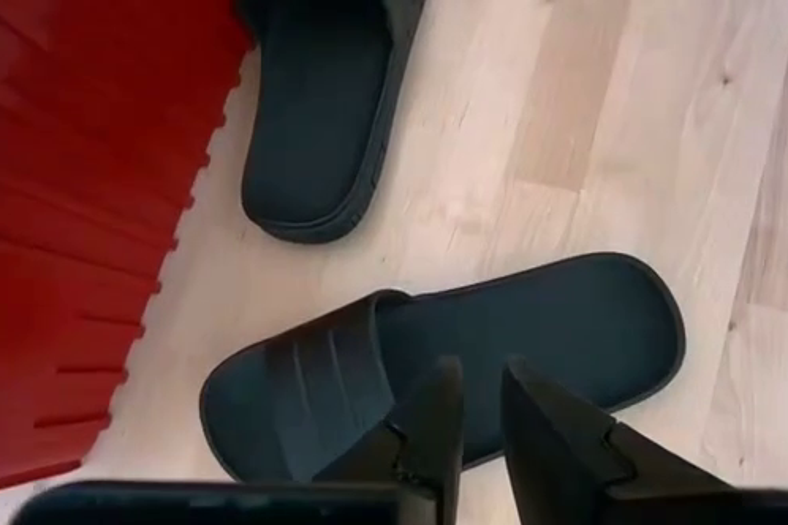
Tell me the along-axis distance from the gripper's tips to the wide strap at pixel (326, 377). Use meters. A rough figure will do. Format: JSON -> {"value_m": 0.13}
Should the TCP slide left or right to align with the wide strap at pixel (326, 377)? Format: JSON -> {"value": "left"}
